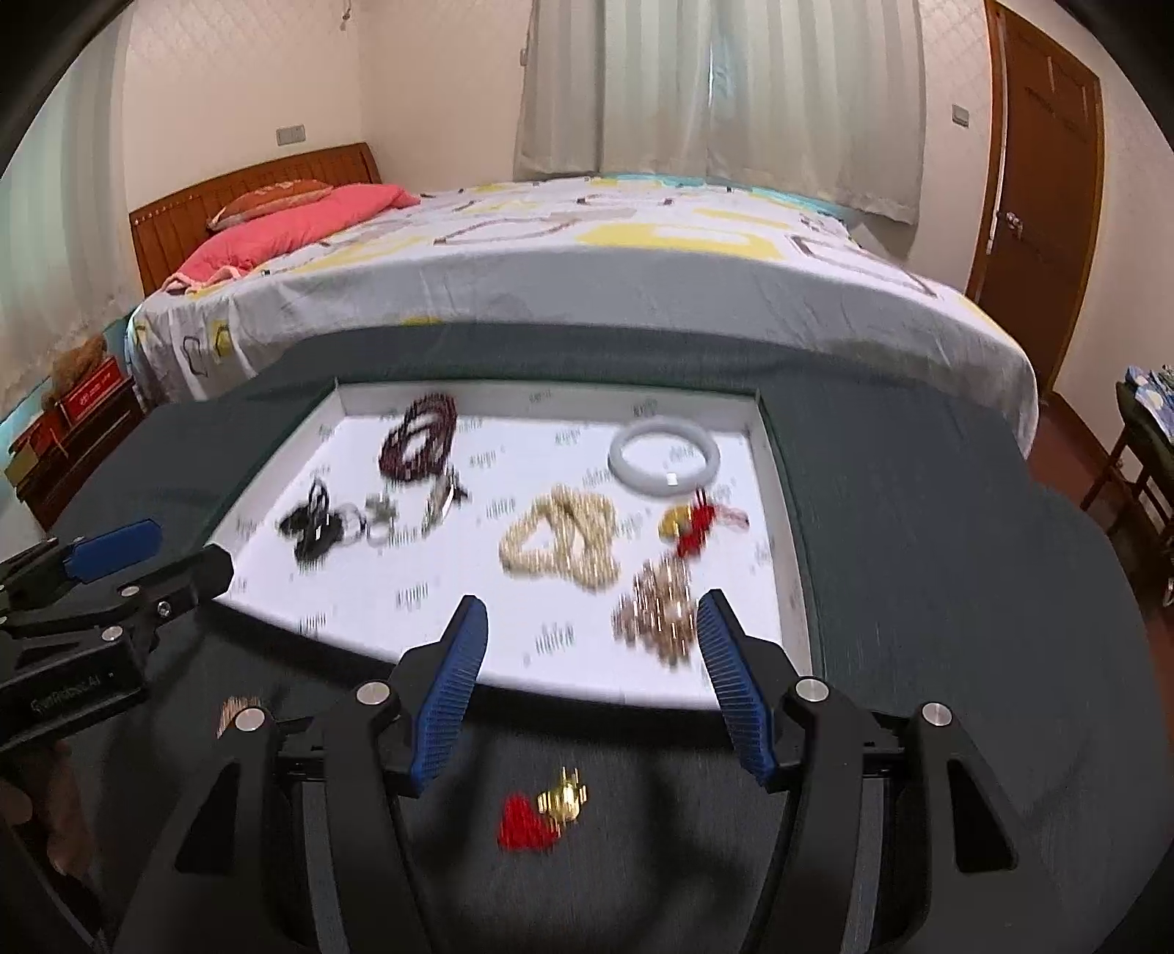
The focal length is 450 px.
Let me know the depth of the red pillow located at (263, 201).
89.0 cm from the camera.
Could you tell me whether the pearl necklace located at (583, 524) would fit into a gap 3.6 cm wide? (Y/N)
N.
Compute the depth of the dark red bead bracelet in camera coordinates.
32.0 cm or so.
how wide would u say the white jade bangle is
It measures about 6.9 cm.
